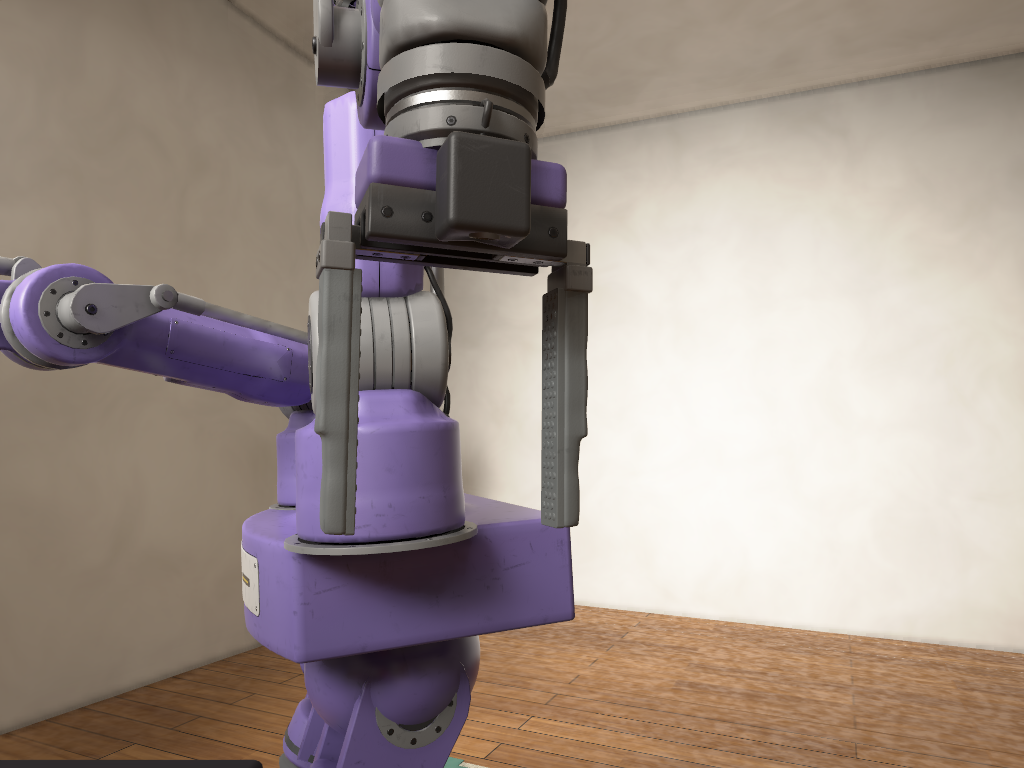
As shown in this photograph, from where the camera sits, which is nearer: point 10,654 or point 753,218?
point 10,654

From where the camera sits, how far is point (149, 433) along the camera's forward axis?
2.880 meters

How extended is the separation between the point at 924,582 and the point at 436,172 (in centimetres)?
412.7

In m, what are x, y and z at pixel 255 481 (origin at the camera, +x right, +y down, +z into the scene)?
(-1.217, 0.463, 3.398)

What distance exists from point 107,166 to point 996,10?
393.6 centimetres

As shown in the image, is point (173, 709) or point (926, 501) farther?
point (926, 501)

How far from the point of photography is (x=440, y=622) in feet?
2.100

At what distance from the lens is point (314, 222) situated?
3.831m

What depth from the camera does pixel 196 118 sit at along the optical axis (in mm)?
3132

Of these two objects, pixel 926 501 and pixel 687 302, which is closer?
pixel 926 501

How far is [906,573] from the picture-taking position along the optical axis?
367.4 cm

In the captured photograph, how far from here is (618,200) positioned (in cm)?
448.6

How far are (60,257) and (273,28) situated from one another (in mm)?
1679

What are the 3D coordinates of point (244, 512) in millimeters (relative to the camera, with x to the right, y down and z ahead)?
(-1244, 598, 3331)

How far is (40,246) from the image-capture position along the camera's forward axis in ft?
8.207

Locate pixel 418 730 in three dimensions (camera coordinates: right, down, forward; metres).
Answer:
(-0.089, 0.329, 0.680)

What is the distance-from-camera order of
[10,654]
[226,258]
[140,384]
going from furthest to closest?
[226,258], [140,384], [10,654]

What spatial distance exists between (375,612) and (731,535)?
147.18 inches

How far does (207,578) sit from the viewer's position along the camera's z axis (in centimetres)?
312.7

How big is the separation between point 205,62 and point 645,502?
10.559ft

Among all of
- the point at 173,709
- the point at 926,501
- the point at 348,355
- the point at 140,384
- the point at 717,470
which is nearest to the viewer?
the point at 348,355

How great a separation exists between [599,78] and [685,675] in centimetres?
308.7

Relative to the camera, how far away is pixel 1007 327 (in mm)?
3583
